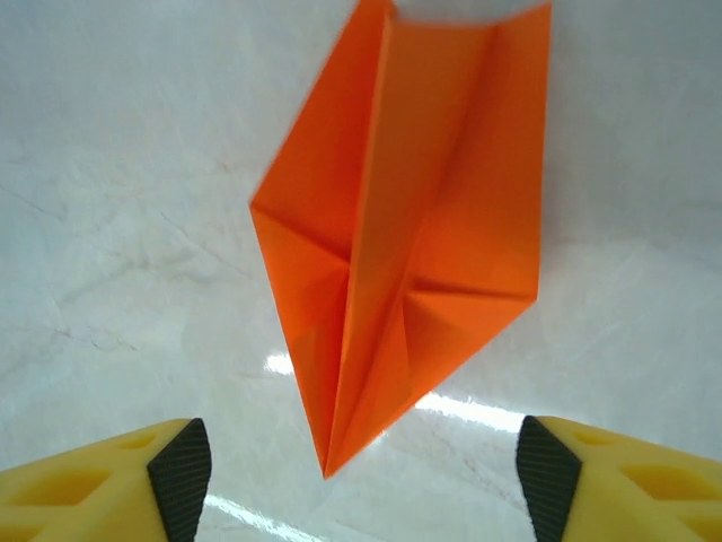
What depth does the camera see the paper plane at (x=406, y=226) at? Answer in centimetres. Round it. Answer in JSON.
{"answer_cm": 16}
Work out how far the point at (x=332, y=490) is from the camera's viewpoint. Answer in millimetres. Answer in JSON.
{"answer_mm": 211}
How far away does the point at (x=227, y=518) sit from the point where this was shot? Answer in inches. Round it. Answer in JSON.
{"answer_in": 9}
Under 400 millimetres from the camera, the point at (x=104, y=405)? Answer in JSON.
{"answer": true}
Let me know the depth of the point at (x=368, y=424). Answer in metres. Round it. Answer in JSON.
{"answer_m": 0.18}
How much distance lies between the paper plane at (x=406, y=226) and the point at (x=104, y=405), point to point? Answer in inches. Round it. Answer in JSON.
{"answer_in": 8}
